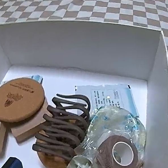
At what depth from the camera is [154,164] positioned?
0.167 meters

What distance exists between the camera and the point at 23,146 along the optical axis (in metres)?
0.258

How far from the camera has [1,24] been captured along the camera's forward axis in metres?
0.291

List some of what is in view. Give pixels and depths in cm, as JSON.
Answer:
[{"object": "brown bandage roll", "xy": [117, 155], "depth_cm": 18.4}]

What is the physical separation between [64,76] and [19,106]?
109mm

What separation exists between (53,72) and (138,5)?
36.8cm

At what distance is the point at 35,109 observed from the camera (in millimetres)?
267

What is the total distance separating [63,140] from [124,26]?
0.184 meters

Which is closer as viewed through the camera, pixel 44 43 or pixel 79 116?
pixel 79 116

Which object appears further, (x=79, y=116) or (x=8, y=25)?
(x=8, y=25)

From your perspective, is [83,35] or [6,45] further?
[6,45]

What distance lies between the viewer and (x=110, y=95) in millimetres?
295

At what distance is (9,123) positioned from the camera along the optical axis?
10.33 inches

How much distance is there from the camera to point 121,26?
249 mm

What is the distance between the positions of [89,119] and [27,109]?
100 mm

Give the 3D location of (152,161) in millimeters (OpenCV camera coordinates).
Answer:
(81, 89, 179)

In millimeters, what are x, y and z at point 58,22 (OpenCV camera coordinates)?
(-42, -101, 272)

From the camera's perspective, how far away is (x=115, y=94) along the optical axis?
29.7cm
